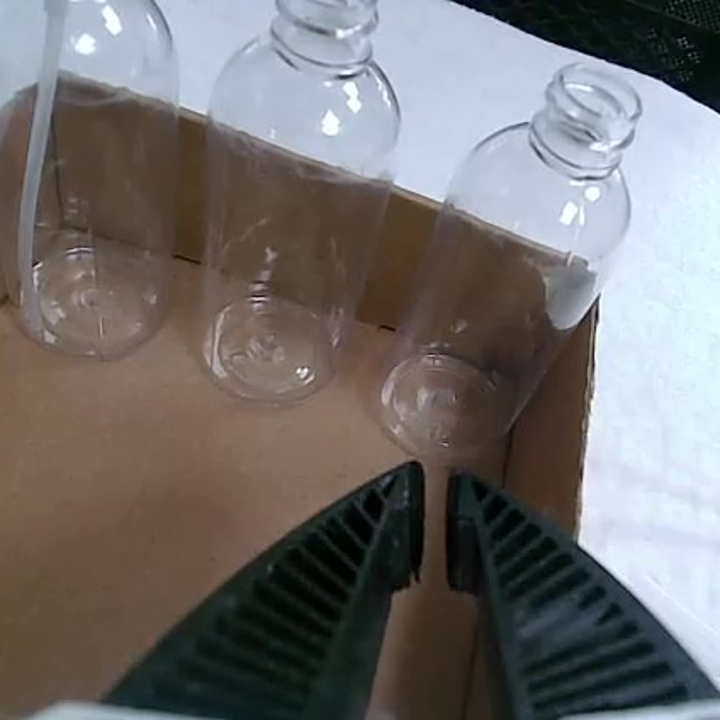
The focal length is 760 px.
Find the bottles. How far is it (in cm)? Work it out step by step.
Location: (294, 189)
Edge pixels: (207, 197), (385, 202)
Size in the image = sqrt((385 - 207)^2 + (202 - 197)^2) = 178 px
True size ≈ 4.3 cm
Distance = focal length * true size / size in the image = 760 * 4.3 / 178 = 18.4 cm
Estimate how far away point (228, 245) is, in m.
0.191
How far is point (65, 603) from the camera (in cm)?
18.0
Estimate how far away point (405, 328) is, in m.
0.220
